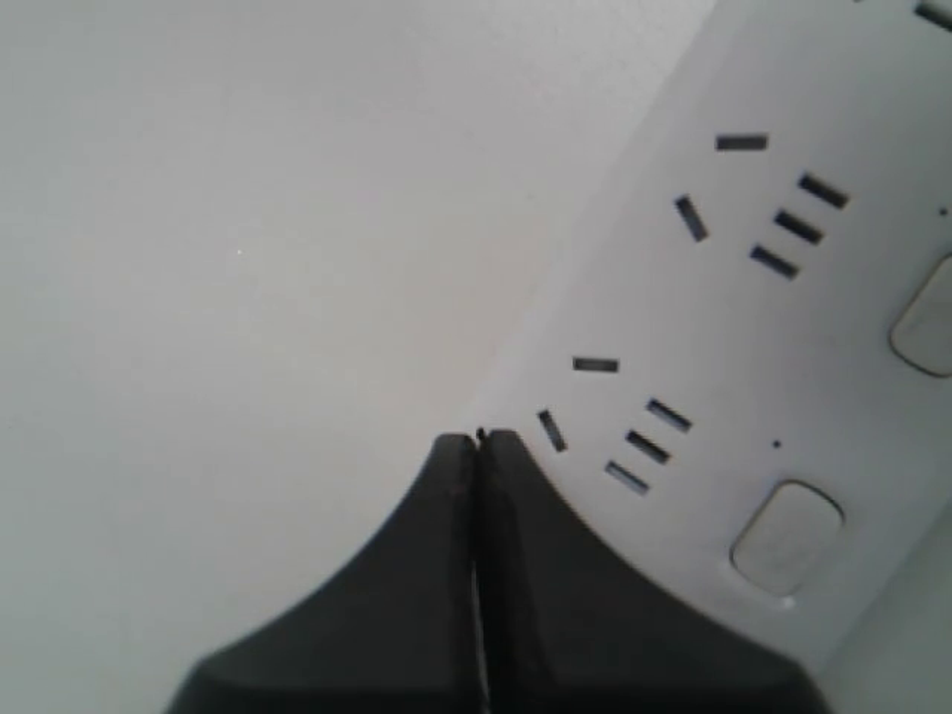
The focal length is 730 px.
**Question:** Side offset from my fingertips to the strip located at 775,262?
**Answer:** 3.9 centimetres right

